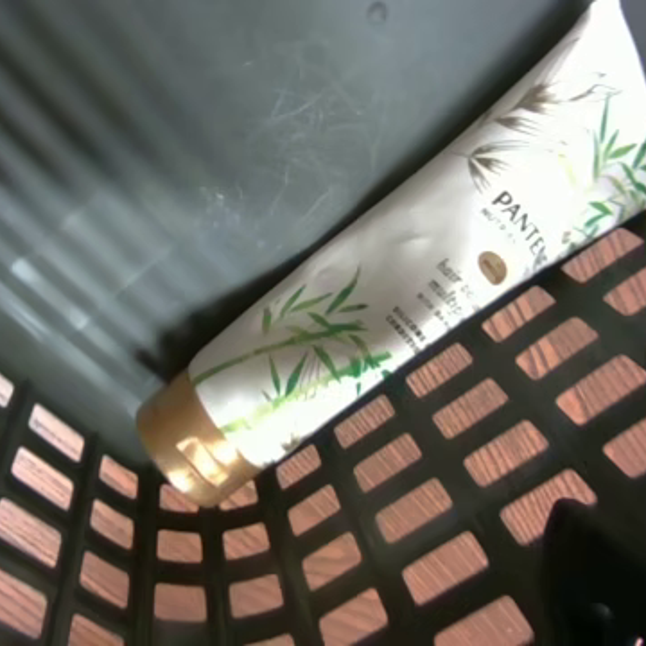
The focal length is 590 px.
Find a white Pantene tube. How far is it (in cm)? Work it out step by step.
Position in the image: (558, 167)
Opposite edges: (186, 492), (645, 86)
Span in the image = √((645 − 186)² + (492 − 86)²) = 613 px
True span ≈ 20.9 cm
Distance from the camera = focal length × true span ÷ span in the image = 590 × 20.9 ÷ 613 = 20.1 cm
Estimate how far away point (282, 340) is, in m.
0.204
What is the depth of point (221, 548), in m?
0.232
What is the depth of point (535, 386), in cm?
20.1
